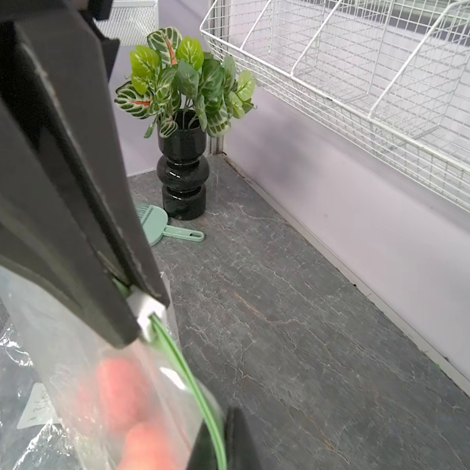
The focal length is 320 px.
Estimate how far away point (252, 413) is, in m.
0.407
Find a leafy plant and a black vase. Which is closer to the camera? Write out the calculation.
Leafy plant: pixel (190, 81), depth ≈ 47.2 cm
Black vase: pixel (184, 172), depth ≈ 60.0 cm
Comparison: 47.2 < 60.0
Answer: leafy plant
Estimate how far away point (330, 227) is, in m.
0.620
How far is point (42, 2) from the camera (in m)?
0.079
